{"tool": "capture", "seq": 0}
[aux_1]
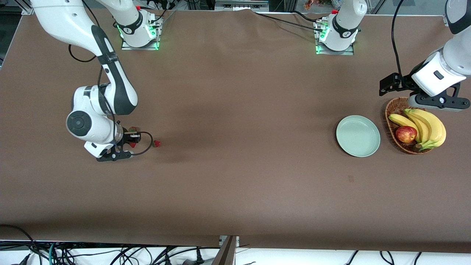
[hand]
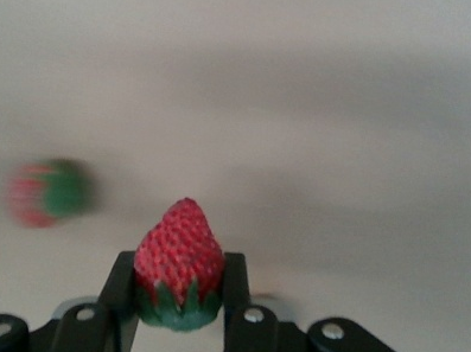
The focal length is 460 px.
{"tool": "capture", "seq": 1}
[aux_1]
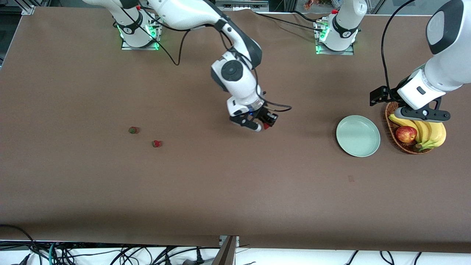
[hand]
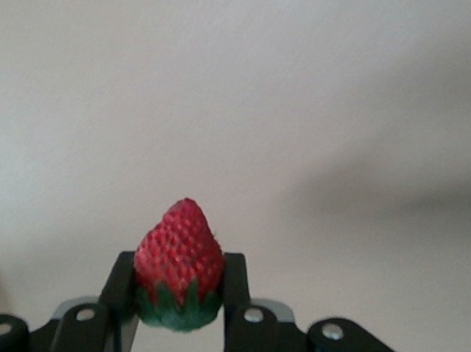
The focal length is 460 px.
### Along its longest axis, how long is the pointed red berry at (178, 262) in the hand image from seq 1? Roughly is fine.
4 cm.

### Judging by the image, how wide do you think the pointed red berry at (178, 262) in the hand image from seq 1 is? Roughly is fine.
3 cm.

